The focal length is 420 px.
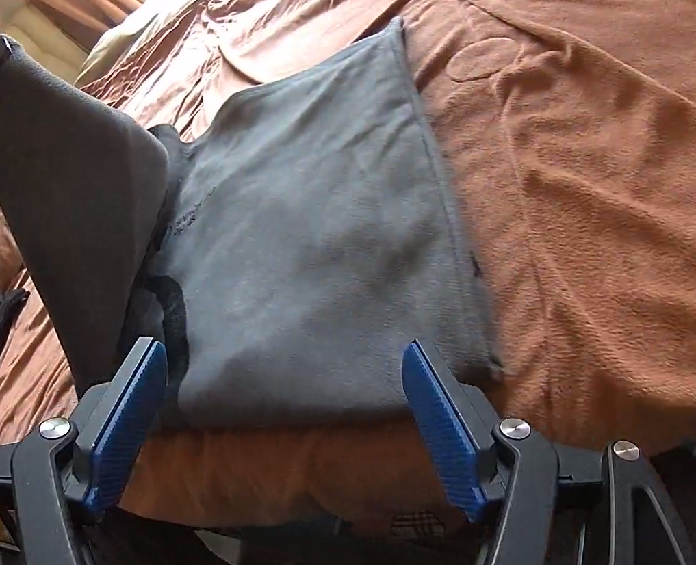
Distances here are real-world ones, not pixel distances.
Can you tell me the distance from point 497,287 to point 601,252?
49 mm

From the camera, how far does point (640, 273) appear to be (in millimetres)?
144

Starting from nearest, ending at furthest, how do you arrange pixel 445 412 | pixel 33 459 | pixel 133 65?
1. pixel 33 459
2. pixel 445 412
3. pixel 133 65

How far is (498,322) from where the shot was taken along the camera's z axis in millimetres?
175

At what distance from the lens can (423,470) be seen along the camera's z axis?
163 millimetres

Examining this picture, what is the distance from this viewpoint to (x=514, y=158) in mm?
210

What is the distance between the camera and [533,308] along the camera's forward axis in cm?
16.7

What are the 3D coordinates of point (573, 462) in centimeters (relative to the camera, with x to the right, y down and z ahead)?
(4.9, 4.0, 7.8)

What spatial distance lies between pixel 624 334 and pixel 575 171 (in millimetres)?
85

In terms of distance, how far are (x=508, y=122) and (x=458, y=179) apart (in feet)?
0.155

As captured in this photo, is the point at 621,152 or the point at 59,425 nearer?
the point at 59,425

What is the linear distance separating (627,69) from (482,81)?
3.96 inches

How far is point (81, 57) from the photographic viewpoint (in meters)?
1.525

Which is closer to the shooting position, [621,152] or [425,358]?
[425,358]

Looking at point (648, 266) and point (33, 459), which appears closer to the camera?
point (33, 459)

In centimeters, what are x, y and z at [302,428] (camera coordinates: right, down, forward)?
(-1.9, 6.7, 18.9)

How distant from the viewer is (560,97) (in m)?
0.208

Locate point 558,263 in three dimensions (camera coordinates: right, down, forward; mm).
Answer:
(91, -6, 170)

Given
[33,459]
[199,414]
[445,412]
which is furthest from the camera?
[199,414]

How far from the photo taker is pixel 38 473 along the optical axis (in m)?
0.057

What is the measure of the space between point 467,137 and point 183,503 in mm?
272

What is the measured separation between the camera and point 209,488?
210 millimetres

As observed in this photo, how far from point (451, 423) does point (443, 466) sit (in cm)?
1.1
